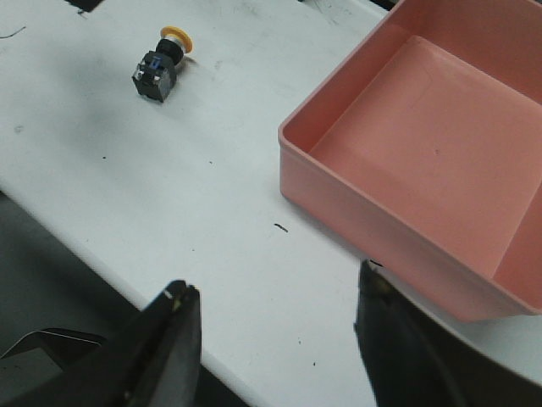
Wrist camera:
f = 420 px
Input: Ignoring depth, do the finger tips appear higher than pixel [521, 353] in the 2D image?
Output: Yes
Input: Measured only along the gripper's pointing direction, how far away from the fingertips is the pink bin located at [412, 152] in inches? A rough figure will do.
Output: 14 in
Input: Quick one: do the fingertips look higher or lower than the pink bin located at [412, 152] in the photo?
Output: Lower
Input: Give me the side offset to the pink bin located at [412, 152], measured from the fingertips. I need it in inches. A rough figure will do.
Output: Right 6 in
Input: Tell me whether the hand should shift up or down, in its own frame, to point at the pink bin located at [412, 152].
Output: Down
